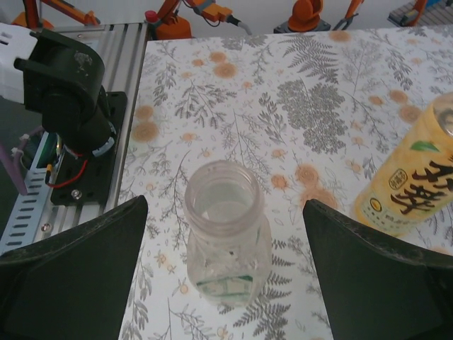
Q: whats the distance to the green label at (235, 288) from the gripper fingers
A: 9.2 cm.
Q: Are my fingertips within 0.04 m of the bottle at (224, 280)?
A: No.
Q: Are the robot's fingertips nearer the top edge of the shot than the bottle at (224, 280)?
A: Yes.
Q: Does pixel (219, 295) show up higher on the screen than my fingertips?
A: No.
